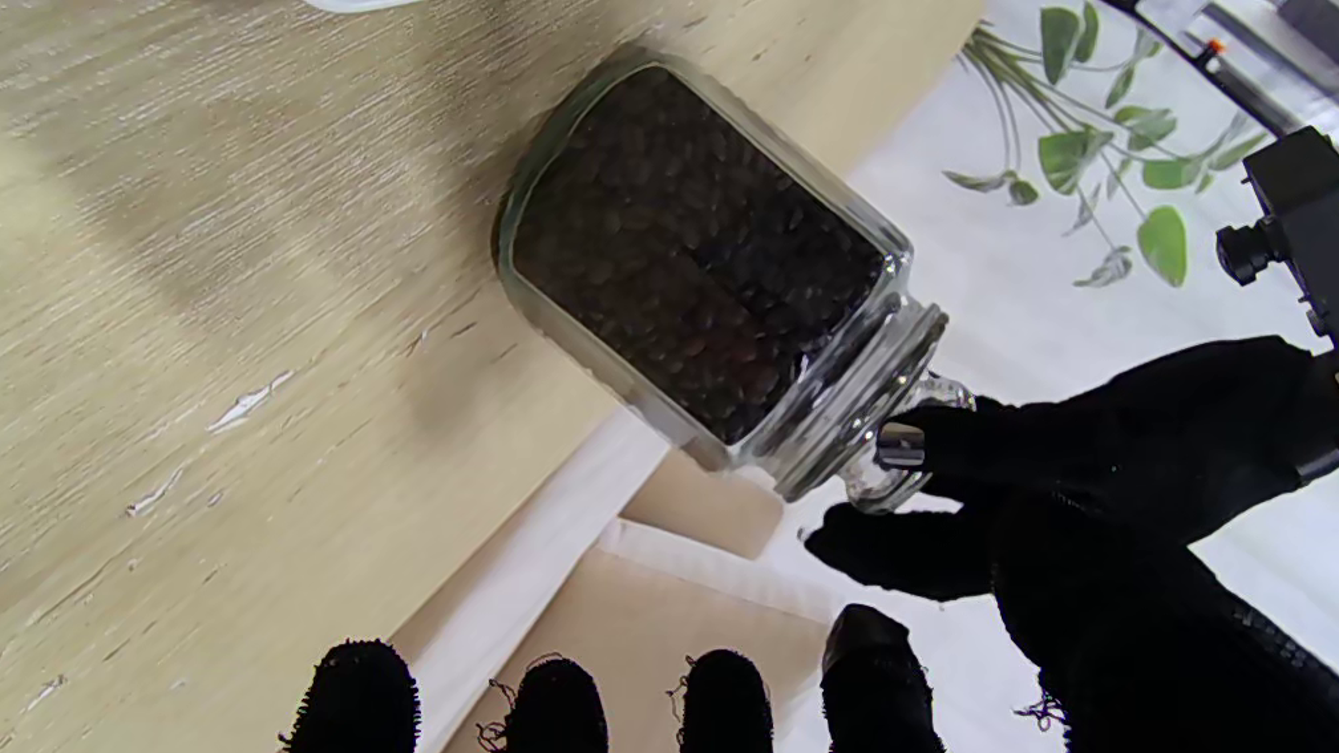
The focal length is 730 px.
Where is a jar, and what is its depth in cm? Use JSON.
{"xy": [703, 250], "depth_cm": 23.3}
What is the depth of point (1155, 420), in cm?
24.7
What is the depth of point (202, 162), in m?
0.145
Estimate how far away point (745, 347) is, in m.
0.238
